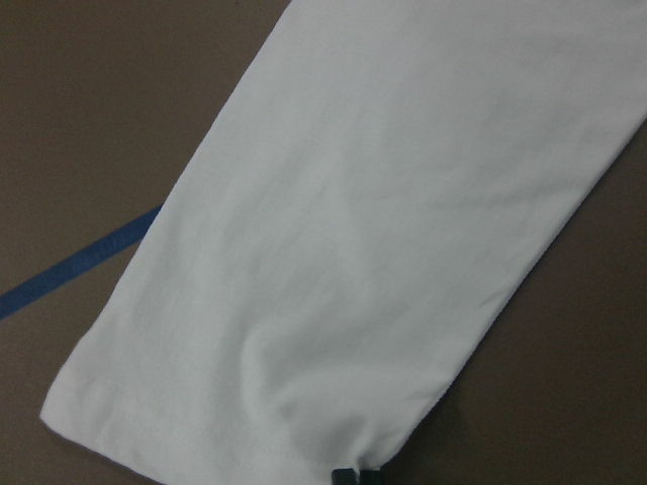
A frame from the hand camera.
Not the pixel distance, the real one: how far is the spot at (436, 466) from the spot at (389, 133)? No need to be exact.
134 mm.
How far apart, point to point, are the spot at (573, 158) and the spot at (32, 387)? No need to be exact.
238 mm.
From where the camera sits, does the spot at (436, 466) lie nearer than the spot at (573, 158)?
Yes.
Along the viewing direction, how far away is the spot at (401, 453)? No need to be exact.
168 mm.
